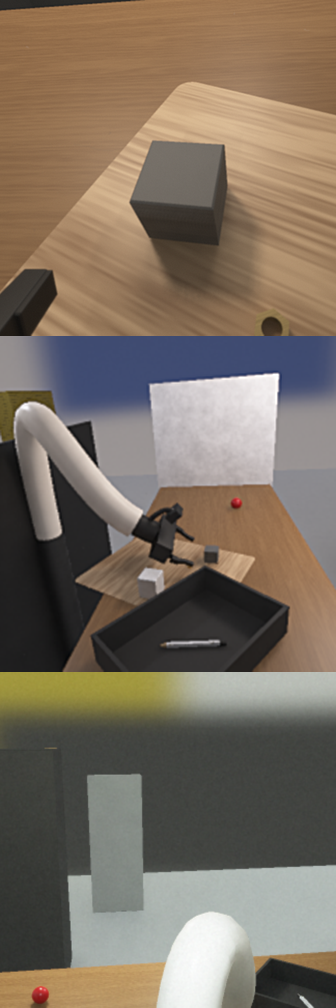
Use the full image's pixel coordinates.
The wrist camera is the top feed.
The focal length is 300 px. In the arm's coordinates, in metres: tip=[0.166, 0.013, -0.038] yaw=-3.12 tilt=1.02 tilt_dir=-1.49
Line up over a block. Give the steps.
Block: at (182, 192)
Spot straight below the gripper: (214, 306)
Error right in the picture ≈ -0.010 m
Error up in the picture ≈ 0.036 m
Picture right, in the arm's axes = (cos(yaw), sin(yaw)) = (cos(-3.12), sin(-3.12)) = (-1.000, -0.022)
Picture up, in the arm's axes = (-sin(yaw), cos(yaw)) = (0.022, -1.000)
Move = error right × picture right + error up × picture up = -0.010 × (-1.000, -0.022) + 0.036 × (0.022, -1.000) = (0.011, -0.036) m
Goal = tip + move = (0.166, 0.013) + (0.011, -0.036) = (0.177, -0.023) m
Length of the move = √(0.011² + (-0.036)²) = 0.038 m
Lined up to begin with (within 0.02 m)? 0.038 ≥ 0.02, so no
